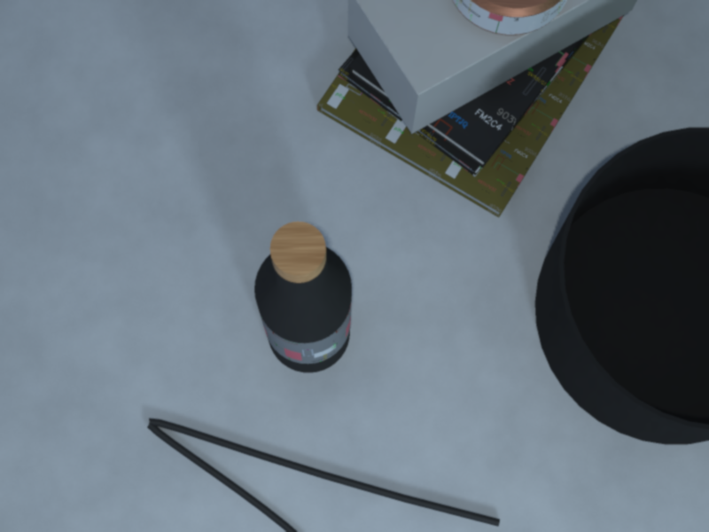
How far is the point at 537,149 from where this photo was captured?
0.876 metres

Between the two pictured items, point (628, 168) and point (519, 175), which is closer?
point (628, 168)

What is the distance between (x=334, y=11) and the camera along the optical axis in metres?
0.916

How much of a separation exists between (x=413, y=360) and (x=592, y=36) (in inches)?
11.28

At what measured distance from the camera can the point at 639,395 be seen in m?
0.839

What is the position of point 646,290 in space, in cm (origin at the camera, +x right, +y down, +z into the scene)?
(21.4, 1.8, 85.8)

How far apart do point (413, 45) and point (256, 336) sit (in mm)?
236

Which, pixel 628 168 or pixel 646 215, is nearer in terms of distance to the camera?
pixel 628 168

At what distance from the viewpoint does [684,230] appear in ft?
2.855

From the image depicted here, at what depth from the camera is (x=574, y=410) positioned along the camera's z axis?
0.840 m

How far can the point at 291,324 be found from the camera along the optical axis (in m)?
0.700

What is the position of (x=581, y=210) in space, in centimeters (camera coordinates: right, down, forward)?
(16.4, -4.0, 84.7)

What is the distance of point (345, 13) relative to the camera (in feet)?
3.003

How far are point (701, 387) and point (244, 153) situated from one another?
0.377 metres

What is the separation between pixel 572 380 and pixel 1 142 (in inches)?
18.06

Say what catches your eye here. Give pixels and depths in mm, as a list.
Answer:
- bottle [304, 299]: 676 mm

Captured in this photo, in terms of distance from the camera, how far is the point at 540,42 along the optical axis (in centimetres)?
82.6
